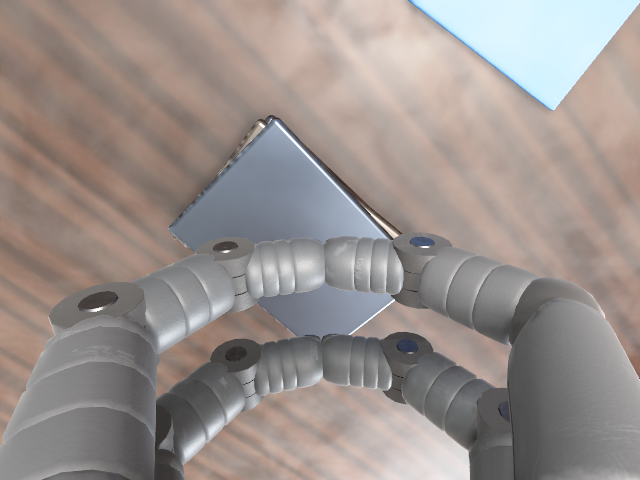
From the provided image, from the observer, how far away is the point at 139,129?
21.9 cm

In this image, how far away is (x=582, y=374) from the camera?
0.178ft

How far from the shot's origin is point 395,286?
10.1 centimetres

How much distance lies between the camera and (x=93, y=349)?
6.2 centimetres

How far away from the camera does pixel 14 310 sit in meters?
0.263

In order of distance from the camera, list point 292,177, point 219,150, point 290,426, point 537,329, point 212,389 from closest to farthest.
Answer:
point 537,329
point 212,389
point 292,177
point 219,150
point 290,426

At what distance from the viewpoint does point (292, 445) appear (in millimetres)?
325

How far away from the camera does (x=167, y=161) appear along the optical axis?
22.6 cm

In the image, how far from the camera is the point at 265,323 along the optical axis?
27.4 cm

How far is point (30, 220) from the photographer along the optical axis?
0.238 m

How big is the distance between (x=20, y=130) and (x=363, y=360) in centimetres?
23.5

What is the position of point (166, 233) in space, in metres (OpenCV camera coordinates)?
(-0.100, -0.004, 0.244)

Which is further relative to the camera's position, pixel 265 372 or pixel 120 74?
pixel 120 74

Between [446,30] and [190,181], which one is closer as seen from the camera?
[446,30]

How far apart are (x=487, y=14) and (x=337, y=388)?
27.1 cm

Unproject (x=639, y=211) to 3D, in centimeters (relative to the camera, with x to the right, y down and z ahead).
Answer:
(21.3, -1.9, 24.9)

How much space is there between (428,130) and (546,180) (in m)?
0.086

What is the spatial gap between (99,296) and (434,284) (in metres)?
0.076

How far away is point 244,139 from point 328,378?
13.8 centimetres

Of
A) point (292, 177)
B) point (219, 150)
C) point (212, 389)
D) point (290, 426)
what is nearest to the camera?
point (212, 389)

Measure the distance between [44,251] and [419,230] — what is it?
24.9 centimetres

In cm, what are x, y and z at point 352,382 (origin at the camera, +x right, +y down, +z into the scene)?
(1.0, 4.5, 11.8)

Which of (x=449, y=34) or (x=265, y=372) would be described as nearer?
(x=265, y=372)
